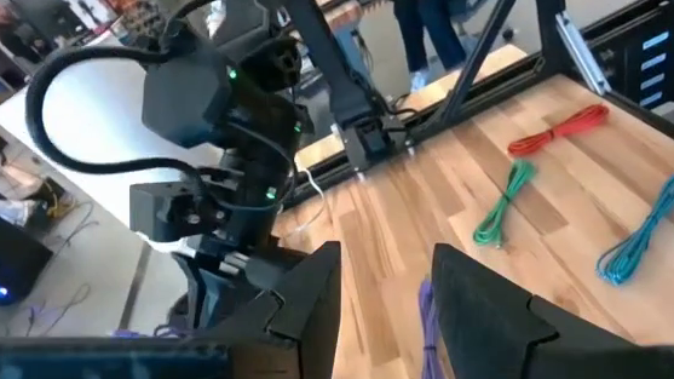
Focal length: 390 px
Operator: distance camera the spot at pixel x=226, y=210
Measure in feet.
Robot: 1.0
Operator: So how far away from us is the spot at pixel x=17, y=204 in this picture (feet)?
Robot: 12.4
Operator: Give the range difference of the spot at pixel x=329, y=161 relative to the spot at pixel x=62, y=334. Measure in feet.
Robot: -5.7
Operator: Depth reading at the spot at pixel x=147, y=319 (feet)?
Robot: 7.5
